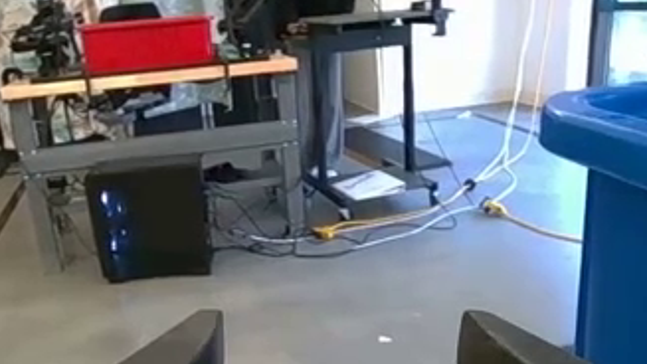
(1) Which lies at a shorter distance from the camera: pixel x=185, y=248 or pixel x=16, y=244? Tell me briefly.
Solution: Pixel x=185, y=248, it seems.
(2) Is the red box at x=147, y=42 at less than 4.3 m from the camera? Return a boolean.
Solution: true
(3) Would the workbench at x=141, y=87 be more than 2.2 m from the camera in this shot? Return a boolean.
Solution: true
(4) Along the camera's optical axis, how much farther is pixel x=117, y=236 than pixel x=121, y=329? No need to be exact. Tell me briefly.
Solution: Around 0.4 m, I think.
